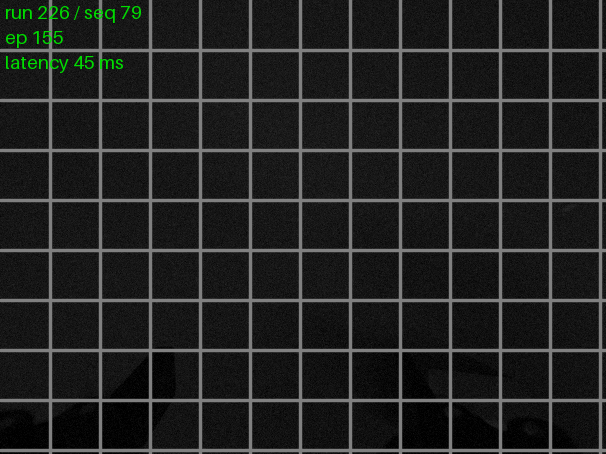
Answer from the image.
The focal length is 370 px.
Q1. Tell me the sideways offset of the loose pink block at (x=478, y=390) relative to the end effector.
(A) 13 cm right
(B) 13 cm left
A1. (A)

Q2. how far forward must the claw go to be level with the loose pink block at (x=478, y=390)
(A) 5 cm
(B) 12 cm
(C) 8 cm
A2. (C)

